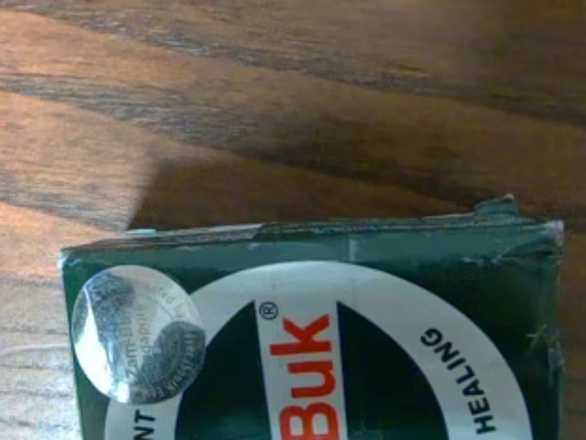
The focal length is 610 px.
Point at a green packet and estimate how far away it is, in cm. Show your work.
Pixel: (320, 367)
Edge pixels: (82, 421), (559, 414)
Size in pixels = sqrt((559 - 82)^2 + (421 - 414)^2) = 477 px
Physical size ≈ 5.8 cm
Depth = focal length * physical size / size in pixels = 610 * 5.8 / 477 = 7.4 cm
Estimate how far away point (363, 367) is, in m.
0.072
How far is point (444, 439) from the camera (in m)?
0.072
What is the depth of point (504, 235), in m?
0.070
